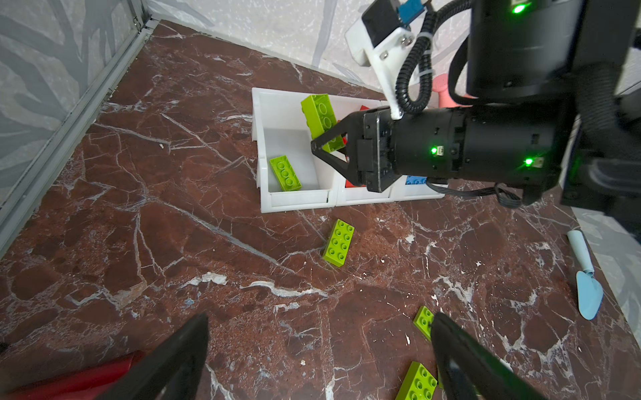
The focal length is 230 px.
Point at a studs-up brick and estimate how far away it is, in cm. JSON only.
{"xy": [419, 382], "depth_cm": 30.6}
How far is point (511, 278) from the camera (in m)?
0.459
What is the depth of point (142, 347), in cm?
25.3
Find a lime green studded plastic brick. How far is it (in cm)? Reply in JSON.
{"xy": [339, 242], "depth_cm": 35.4}
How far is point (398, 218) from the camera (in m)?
0.435
